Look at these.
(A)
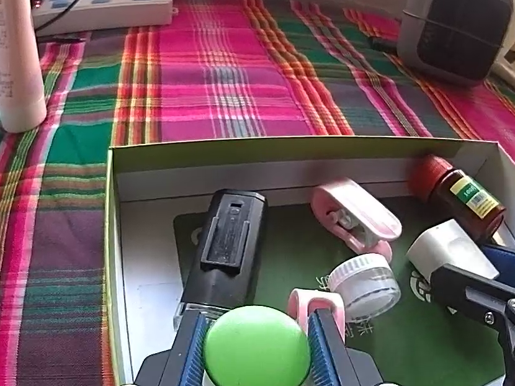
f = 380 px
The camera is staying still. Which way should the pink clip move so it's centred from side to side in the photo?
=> left
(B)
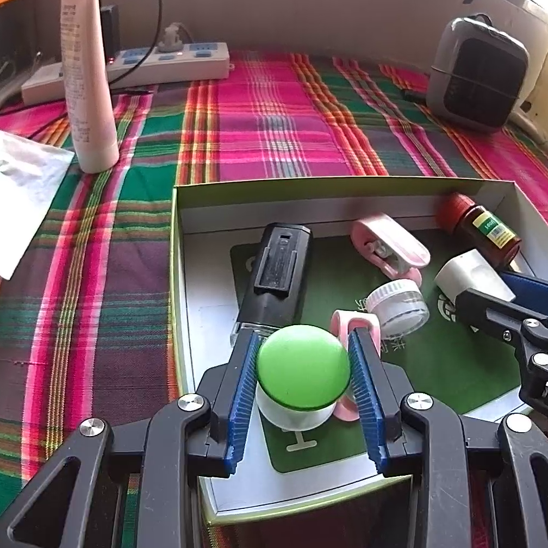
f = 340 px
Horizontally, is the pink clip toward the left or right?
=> right
